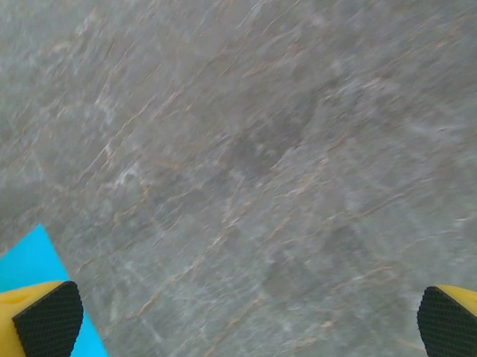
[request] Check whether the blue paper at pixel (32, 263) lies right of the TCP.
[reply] No.
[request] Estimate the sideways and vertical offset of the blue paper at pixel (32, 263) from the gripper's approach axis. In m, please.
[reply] It's 0.18 metres to the left and 0.12 metres down.
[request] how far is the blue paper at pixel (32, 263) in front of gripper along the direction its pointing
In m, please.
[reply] 0.15 metres in the pointing direction.
